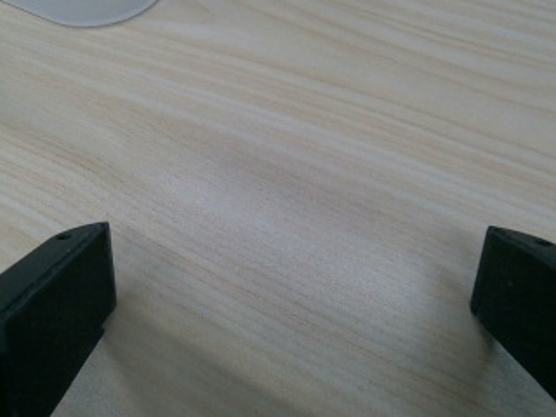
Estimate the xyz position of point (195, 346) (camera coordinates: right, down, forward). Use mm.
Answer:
(-28, 47, 125)

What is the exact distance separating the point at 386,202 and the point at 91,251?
10.5 centimetres

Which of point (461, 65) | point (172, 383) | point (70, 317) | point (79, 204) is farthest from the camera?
point (461, 65)

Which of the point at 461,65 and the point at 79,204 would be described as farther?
the point at 461,65

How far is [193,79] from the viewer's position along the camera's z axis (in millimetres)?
170

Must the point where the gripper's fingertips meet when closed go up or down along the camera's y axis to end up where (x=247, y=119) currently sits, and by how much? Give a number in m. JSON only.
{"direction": "up", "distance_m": 0.045}

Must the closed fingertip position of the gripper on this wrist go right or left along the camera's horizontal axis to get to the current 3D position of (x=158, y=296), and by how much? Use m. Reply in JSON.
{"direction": "left", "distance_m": 0.044}

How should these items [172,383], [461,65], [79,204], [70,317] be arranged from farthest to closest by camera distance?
1. [461,65]
2. [79,204]
3. [172,383]
4. [70,317]

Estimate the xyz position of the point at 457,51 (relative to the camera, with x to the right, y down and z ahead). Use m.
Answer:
(0.080, -0.071, 0.174)

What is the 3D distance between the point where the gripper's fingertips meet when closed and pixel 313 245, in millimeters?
30

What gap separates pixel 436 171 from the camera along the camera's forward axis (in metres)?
0.151

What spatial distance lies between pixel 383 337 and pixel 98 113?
0.482ft

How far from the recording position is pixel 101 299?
3.54 inches

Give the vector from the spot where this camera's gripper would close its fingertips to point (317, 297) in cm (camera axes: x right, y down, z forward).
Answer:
(1.2, 2.5, 1.9)

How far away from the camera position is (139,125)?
0.160 m

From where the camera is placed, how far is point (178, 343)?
126 millimetres

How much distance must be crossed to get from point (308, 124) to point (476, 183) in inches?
2.72

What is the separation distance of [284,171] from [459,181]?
0.067 m

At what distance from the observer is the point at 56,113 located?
6.40 inches

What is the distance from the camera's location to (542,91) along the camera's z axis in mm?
164

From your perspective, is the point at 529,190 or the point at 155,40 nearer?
the point at 529,190

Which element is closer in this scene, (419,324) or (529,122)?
(419,324)

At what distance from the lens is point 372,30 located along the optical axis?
18.0 cm

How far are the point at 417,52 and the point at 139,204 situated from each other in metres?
0.139

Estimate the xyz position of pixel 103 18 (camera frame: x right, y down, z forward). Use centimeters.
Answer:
(-8.8, -9.6, 18.3)

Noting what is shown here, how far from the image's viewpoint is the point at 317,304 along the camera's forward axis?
13.1 centimetres

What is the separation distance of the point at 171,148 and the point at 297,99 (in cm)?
5.8
